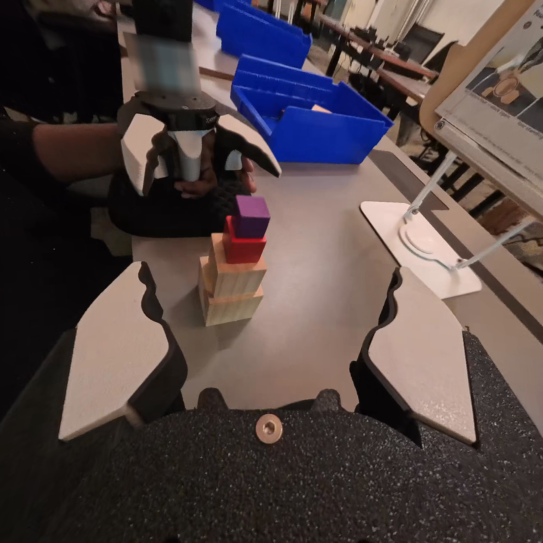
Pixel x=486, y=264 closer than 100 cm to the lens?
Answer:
Yes.
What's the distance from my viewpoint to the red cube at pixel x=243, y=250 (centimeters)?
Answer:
16.0
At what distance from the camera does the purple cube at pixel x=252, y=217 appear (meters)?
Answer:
0.141
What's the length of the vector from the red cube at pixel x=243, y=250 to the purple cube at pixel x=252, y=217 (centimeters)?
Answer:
2.7
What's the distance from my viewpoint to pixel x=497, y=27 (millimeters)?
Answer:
296
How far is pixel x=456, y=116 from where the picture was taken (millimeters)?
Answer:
327
